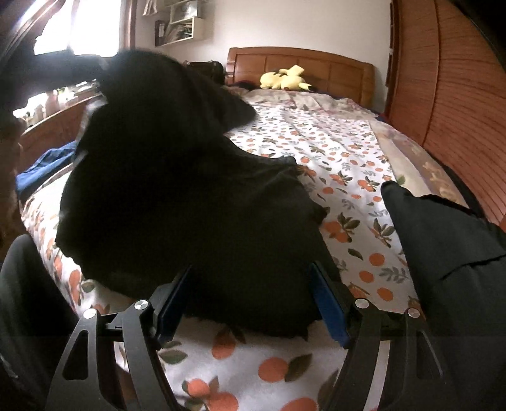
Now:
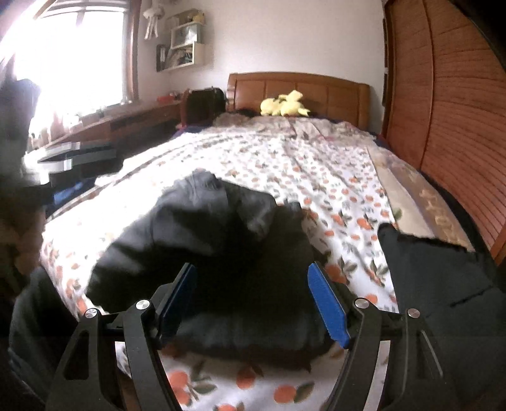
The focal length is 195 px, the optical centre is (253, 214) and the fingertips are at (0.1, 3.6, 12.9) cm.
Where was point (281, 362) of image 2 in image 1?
[270, 330]
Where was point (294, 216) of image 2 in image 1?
[289, 168]
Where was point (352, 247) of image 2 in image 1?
[353, 205]
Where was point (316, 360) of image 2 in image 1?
[314, 325]
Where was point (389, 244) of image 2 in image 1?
[395, 199]
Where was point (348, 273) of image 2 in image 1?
[349, 230]
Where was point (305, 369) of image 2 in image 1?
[300, 335]
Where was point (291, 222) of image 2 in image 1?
[286, 175]
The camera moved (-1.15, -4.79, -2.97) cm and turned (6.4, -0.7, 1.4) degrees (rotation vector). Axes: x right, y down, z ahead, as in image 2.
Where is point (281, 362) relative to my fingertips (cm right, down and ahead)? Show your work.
In image 1: (270, 330)
Lens distortion: too large to triangulate
Estimated depth: about 15.2 cm
Right of the camera: about 2.8 cm
Down from the camera: about 14.8 cm
Offset = (right, down, depth) - fingertips = (2.8, 14.8, 15.2) - (0.1, 3.6, 12.9) = (2.7, 11.2, 2.3) cm
Is that point where the fingertips would close? no
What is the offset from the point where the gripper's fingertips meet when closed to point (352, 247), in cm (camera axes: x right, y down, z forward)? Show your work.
In image 1: (353, 205)
Lens distortion: too large to triangulate
Estimated depth: about 32.5 cm
Right of the camera: about 18.3 cm
Down from the camera: about 6.1 cm
Offset = (right, down, depth) - fingertips = (18.3, 6.1, 32.5) - (0.1, 3.6, 12.9) = (18.2, 2.5, 19.6) cm
Is that point where the fingertips would close? no
